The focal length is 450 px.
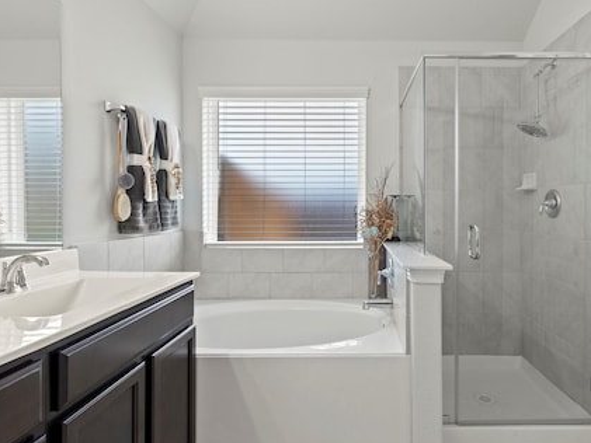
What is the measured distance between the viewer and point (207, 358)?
80.8 inches

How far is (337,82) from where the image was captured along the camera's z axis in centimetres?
314

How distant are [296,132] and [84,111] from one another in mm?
1442

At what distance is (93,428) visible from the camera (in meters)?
1.27

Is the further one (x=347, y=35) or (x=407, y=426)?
(x=347, y=35)

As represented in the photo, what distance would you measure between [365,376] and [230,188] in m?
1.79

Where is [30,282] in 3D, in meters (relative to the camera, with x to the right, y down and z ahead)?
(-0.93, 0.21, 1.77)

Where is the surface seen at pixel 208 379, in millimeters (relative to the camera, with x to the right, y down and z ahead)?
(-362, 677, 2045)

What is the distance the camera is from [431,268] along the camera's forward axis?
183cm

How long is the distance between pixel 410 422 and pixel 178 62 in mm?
2660

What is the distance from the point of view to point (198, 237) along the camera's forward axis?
10.8 feet

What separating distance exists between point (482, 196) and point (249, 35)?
192 centimetres

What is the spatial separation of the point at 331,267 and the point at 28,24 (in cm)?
214

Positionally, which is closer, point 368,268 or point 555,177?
point 555,177

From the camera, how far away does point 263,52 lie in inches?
125

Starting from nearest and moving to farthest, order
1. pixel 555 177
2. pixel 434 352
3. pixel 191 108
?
1. pixel 434 352
2. pixel 555 177
3. pixel 191 108

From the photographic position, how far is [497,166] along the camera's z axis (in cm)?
236

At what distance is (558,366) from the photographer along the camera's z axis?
90.7 inches

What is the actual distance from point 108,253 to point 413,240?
1.60 meters

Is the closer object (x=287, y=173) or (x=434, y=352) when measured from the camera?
(x=434, y=352)

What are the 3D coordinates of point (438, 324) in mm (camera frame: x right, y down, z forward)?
(611, 437, 1877)

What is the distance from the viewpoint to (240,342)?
9.71 feet

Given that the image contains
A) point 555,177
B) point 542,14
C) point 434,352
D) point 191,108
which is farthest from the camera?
point 191,108
